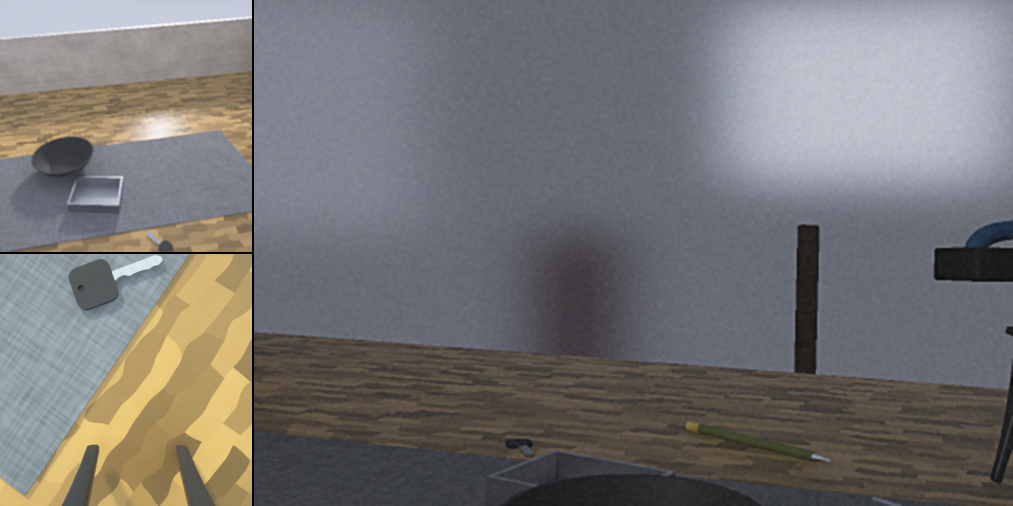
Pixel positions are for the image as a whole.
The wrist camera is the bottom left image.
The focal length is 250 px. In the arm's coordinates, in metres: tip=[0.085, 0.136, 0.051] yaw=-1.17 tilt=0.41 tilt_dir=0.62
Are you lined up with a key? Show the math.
Key: pixel (104, 280)
Going straight down, the gripper lands at: (138, 446)
Offset right in the image ≈ -0.020 m
Offset up in the image ≈ 0.096 m
Image right, in the arm's axes = (cos(yaw), sin(yaw)) = (cos(-1.17), sin(-1.17)) = (0.390, -0.921)
Image up, in the arm's axes = (-sin(yaw), cos(yaw)) = (0.921, 0.390)
Move = offset right × image right + offset up × image up = -0.020 × (0.390, -0.921) + 0.096 × (0.921, 0.390) = (0.081, 0.056) m
Target = tip + move = (0.085, 0.136) + (0.081, 0.056) = (0.166, 0.192) m
Length of the move = √(0.081² + 0.056²) = 0.098 m
Lined up (within 0.02 m)? 0.098 ≥ 0.02, so no
